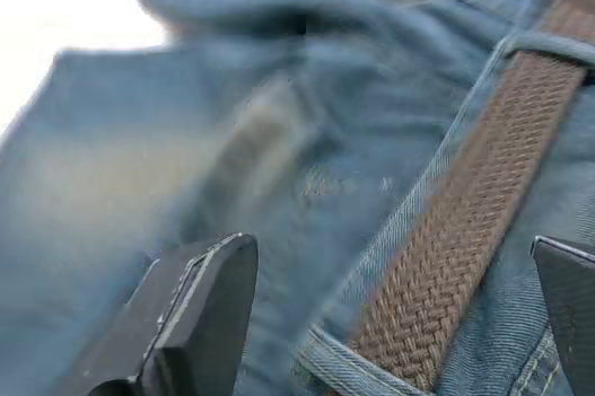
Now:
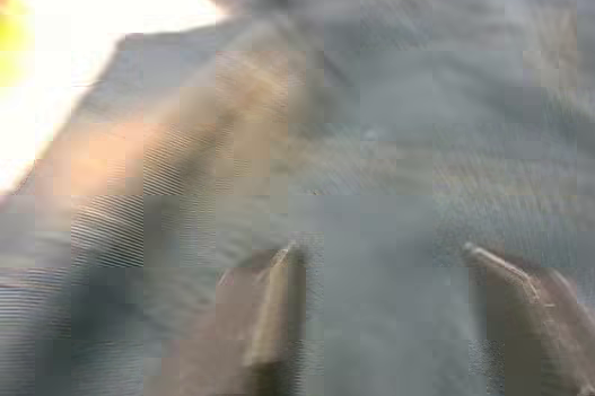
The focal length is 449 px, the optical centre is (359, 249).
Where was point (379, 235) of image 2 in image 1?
[331, 266]
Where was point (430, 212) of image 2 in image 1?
[373, 250]
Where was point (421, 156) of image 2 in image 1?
[361, 203]
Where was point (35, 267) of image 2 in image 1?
out of view
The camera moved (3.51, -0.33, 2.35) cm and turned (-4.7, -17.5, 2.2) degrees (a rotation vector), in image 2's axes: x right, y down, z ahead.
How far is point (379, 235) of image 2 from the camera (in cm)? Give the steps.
Match in image 1: (331, 266)
Lens distortion: small
Without the rotation = (331, 266) rotated by (4.7, 17.5, -2.2) degrees = (470, 227)
Shift in x = 470 − 379 = 91 px
Pixels from centre = 470 − 359 = 111 px
Depth = (focal length × move right − pixels from centre × move ahead) ÷ shift = (449 × 3.51 − 111 × 2.35) ÷ 91 = (1575.99 − 260.85) ÷ 91 = 1315.14 ÷ 91 = 14.5 cm
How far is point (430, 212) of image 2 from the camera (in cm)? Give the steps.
Match in image 1: (373, 250)
Lens distortion: small
Without the rotation = (373, 250) rotated by (4.7, 17.5, -2.2) degrees = (516, 208)
Shift in x = 516 − 430 = 86 px
Pixels from centre = 516 − 359 = 157 px
Depth = (focal length × move right − pixels from centre × move ahead) ÷ shift = (449 × 3.51 − 157 × 2.35) ÷ 86 = (1575.99 − 368.95) ÷ 86 = 1207.04 ÷ 86 = 14.0 cm
